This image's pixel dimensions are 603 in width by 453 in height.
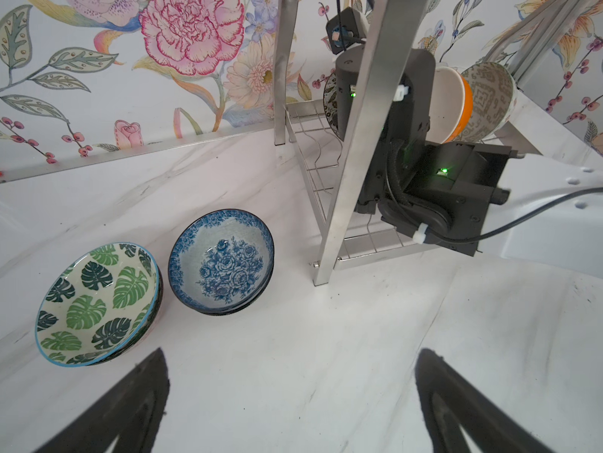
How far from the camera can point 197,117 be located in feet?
1.555

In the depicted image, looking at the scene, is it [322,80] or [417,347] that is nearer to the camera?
[417,347]

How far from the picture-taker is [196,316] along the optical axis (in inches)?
12.46

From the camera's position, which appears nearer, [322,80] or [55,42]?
[55,42]

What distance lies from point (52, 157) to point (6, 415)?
0.375 metres

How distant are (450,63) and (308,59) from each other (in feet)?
1.222

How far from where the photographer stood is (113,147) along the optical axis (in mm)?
458

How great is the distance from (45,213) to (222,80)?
34.4 centimetres

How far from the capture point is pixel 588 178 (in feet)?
0.555

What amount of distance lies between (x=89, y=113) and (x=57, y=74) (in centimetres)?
6.1

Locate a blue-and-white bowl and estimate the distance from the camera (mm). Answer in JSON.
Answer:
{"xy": [221, 261], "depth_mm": 323}

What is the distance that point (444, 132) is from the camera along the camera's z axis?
1.278 ft

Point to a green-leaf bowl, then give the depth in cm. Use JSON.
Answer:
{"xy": [98, 304], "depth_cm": 29.4}

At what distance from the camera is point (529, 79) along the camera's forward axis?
2.135 ft

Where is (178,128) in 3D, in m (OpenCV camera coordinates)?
(-0.237, -0.176, 0.476)

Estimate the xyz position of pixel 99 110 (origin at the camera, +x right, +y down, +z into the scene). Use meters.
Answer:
(-0.339, -0.182, 0.408)

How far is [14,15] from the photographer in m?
0.300

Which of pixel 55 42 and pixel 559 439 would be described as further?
pixel 55 42

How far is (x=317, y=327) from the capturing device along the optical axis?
1.050 feet
